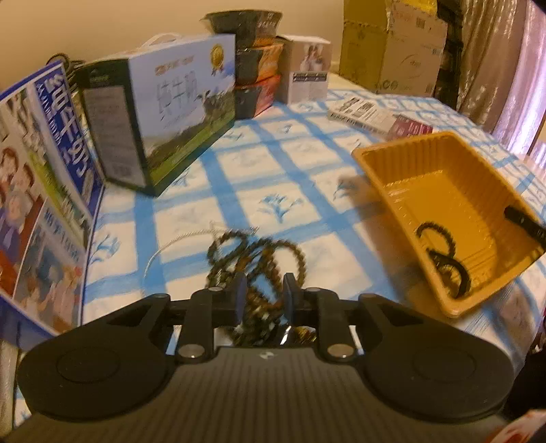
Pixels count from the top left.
Query: Is it more than 20 centimetres from the camera to the orange plastic tray at <384, 189>?
Result: Yes.
